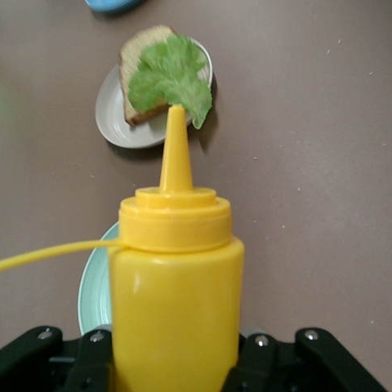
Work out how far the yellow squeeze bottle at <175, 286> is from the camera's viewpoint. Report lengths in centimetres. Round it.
9 cm
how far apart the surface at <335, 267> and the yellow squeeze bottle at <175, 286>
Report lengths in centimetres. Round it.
26 cm
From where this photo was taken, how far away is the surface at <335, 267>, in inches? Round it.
12 in
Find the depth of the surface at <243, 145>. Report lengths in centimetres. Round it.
40 cm
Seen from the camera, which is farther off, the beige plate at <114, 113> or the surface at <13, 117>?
The surface at <13, 117>
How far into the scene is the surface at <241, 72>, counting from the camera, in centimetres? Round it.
45 cm
